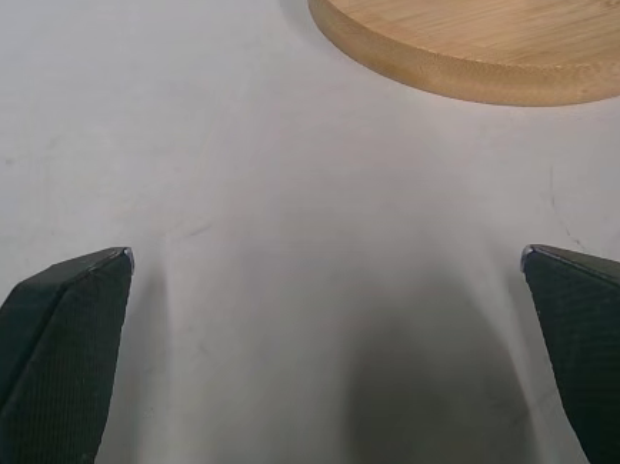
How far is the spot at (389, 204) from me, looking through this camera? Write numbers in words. one hundred thirty-four millimetres
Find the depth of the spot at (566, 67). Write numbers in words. one hundred forty-nine millimetres
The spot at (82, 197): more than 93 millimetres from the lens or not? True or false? true
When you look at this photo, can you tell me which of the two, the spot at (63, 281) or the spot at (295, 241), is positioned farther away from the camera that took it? the spot at (295, 241)
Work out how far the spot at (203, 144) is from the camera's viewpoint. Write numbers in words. one hundred forty-seven millimetres
